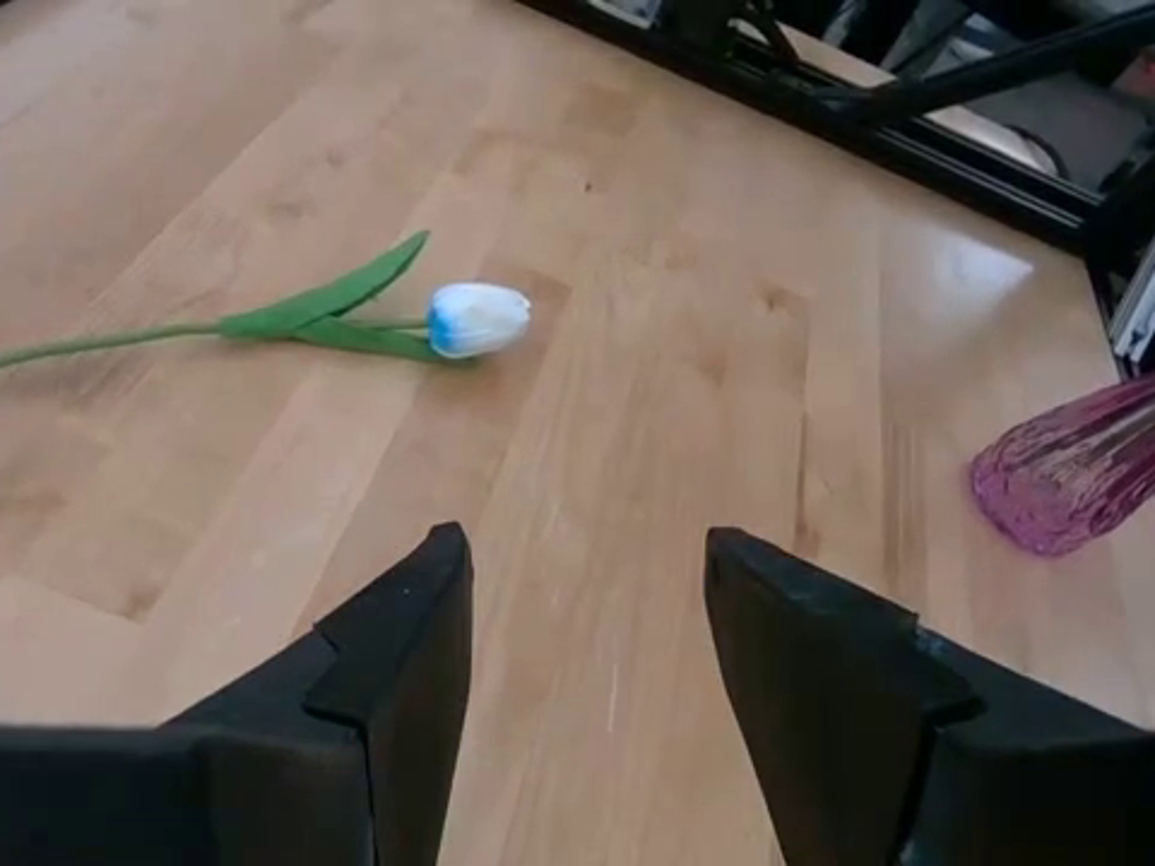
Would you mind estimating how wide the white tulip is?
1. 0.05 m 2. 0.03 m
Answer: 2
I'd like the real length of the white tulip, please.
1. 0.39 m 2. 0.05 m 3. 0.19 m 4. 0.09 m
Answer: 2
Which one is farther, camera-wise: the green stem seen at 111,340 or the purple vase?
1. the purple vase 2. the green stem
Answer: 1
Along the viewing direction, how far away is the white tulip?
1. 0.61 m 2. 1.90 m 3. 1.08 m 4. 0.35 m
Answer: 4
